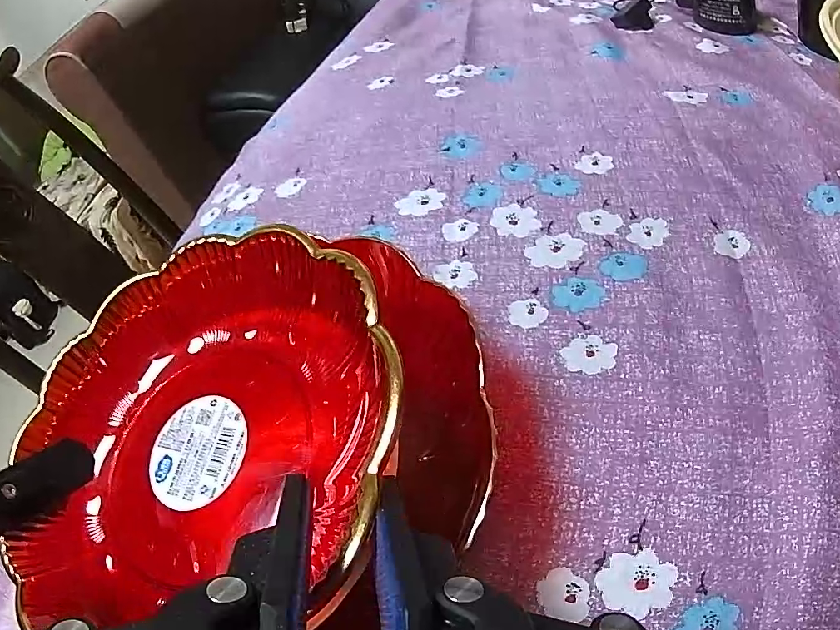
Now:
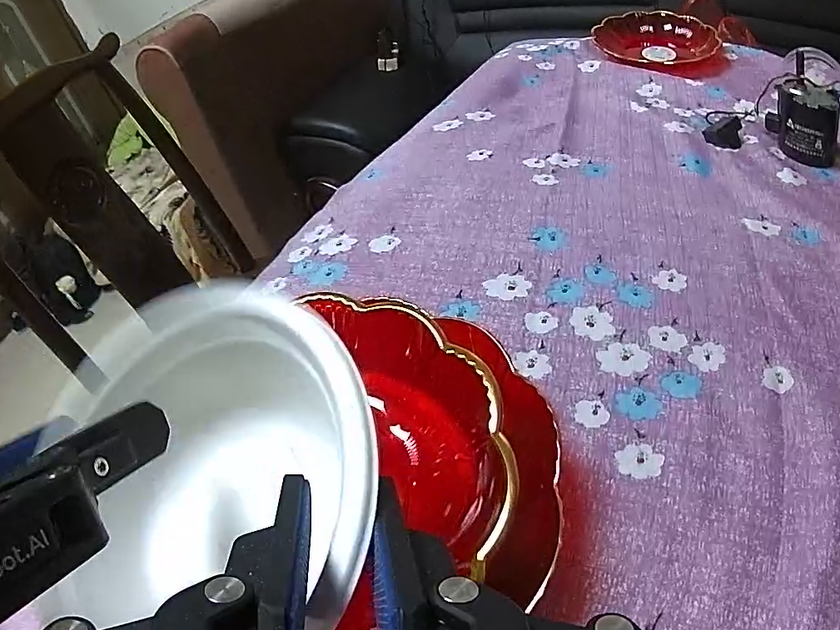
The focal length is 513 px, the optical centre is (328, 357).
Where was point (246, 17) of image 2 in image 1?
[146, 7]
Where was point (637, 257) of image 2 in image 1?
[555, 148]
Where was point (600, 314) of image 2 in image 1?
[523, 210]
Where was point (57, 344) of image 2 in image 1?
[17, 369]
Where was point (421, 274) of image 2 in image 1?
[330, 208]
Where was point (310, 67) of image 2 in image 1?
[220, 43]
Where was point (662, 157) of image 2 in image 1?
[571, 50]
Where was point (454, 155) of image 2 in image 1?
[354, 88]
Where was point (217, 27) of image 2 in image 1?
[119, 22]
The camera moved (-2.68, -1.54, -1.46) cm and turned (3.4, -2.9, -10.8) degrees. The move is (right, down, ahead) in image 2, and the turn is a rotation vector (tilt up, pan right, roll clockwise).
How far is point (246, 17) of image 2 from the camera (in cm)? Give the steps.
In image 1: (146, 7)
Lens distortion: too large to triangulate
Estimated depth ≈ 112.7 cm
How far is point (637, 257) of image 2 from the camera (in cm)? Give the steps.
In image 1: (555, 148)
Lens distortion: too large to triangulate
Estimated depth ≈ 26.0 cm
